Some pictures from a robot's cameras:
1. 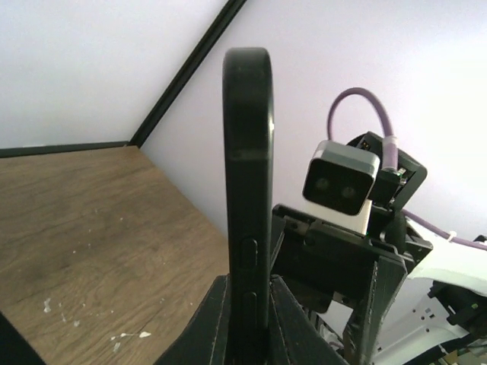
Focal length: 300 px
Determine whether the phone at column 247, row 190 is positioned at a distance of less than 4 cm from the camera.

Nope

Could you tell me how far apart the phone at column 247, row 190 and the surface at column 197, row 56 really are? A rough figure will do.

Just about 88 cm.

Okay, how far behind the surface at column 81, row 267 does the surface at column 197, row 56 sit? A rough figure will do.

35 cm.

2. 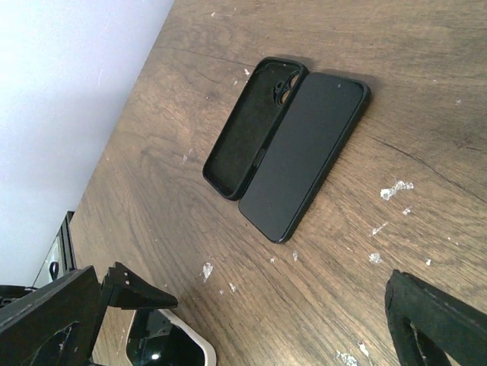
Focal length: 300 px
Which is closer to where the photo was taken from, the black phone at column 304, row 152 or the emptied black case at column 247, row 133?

Looks like the black phone.

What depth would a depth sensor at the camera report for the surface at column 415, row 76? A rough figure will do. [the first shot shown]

70 cm from the camera.

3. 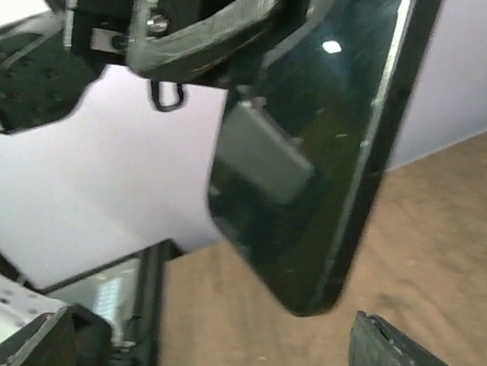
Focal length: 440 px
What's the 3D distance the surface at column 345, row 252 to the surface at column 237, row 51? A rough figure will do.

Looks like 8 cm.

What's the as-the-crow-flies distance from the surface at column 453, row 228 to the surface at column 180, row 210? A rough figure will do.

Around 41 cm.

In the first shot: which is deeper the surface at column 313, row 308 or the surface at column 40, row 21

The surface at column 40, row 21 is the farther one.

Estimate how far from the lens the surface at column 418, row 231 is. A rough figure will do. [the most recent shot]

Estimated at 54 cm.

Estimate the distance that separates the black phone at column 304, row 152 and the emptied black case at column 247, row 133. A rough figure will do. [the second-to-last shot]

I'd say 9 cm.

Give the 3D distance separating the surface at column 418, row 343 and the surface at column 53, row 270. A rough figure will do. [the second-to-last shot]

Looks like 81 cm.

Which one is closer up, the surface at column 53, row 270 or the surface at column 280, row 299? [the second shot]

The surface at column 280, row 299 is closest.

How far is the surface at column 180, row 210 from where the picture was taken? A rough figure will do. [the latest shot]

The surface at column 180, row 210 sits about 74 cm away.

